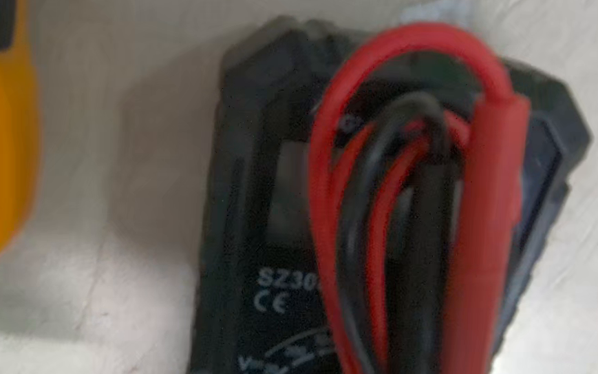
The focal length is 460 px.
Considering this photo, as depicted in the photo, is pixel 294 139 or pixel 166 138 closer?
pixel 294 139

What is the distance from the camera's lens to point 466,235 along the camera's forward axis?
66 millimetres

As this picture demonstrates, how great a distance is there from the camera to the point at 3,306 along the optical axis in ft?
0.357

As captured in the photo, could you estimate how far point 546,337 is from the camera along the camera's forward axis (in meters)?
0.134

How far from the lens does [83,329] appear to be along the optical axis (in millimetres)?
114

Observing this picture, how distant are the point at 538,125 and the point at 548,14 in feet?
0.115

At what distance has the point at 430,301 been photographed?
7.2 cm

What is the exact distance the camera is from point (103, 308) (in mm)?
112

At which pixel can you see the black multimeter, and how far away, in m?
(272, 295), 0.086 m

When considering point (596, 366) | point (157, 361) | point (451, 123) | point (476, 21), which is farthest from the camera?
point (596, 366)

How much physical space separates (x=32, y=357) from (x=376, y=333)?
0.091 meters

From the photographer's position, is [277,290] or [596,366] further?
[596,366]

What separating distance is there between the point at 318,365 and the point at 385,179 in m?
0.041

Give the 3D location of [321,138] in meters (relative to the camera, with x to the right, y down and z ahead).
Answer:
(0.003, -0.006, 0.065)

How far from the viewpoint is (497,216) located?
6.3 cm

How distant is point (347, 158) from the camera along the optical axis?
0.069m

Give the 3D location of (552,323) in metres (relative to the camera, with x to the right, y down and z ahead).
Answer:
(0.072, 0.037, 0.132)

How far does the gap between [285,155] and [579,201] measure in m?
0.084
